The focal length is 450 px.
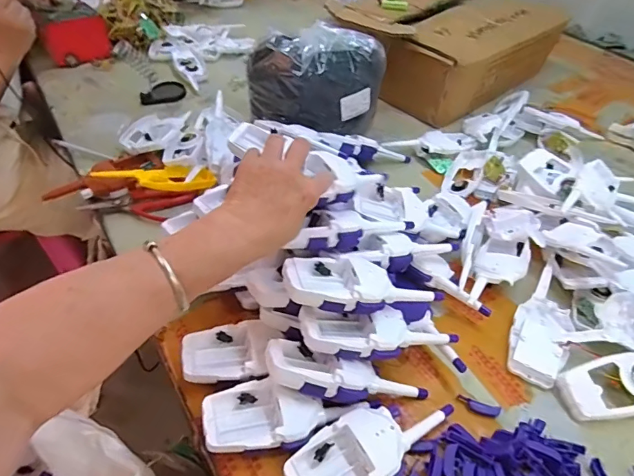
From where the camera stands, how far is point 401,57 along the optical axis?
0.825 metres

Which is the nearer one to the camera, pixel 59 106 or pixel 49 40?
pixel 59 106

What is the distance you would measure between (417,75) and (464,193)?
0.268 m

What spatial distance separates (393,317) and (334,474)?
156mm

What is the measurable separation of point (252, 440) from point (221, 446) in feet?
0.091

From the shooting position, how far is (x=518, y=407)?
1.524 feet

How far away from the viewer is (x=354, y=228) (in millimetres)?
483

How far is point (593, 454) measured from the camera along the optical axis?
0.435 m

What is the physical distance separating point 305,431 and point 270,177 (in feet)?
0.771

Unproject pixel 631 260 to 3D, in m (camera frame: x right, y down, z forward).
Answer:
(0.388, 0.027, 0.549)

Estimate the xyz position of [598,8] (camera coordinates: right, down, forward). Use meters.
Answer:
(0.729, -0.594, 1.156)

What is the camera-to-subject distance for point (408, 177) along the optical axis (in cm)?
75.4

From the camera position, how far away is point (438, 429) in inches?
17.08

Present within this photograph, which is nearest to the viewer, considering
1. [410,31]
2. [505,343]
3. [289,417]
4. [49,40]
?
[289,417]

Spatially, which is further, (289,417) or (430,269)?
(430,269)

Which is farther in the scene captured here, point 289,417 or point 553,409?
point 553,409

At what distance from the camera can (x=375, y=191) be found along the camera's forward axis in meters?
0.567

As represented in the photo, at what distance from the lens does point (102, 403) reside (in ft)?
3.765

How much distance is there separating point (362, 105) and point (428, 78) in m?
0.165

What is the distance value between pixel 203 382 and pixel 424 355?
0.796 feet

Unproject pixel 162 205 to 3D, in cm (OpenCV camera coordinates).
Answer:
(-22.8, -4.8, 65.6)

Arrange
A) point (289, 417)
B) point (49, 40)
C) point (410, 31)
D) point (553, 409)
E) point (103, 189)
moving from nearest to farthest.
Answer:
point (289, 417)
point (553, 409)
point (103, 189)
point (410, 31)
point (49, 40)

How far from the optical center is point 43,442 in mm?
478
